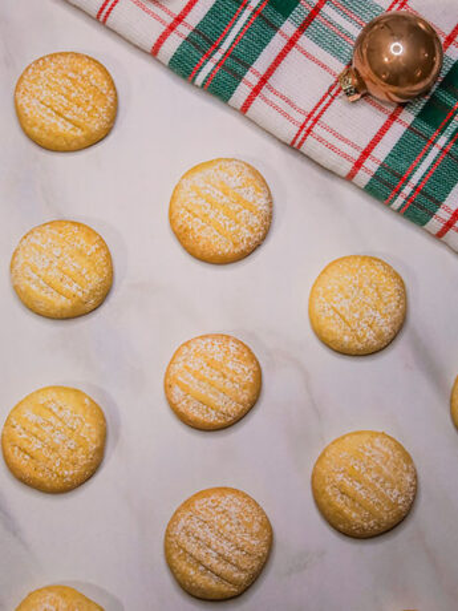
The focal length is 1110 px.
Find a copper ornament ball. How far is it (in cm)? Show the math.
Location: (394, 59)
Edge pixels: (344, 90), (436, 32)
Span in pixels = √((436 - 344)² + (90 - 32)²) = 109 px
Physical span ≈ 4.6 cm
Depth = focal length × physical span / span in pixels = 1110 × 4.6 / 109 = 46.8 cm
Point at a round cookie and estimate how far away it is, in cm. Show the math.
Location: (218, 543)
Edge pixels: (194, 595), (240, 492)
Span in pixels = √((240 - 194)² + (595 - 492)²) = 113 px
Physical span ≈ 5.1 cm
Depth = focal length × physical span / span in pixels = 1110 × 5.1 / 113 = 50.1 cm
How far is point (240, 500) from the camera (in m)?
0.50
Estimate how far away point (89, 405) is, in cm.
49.9
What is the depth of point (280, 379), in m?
0.51
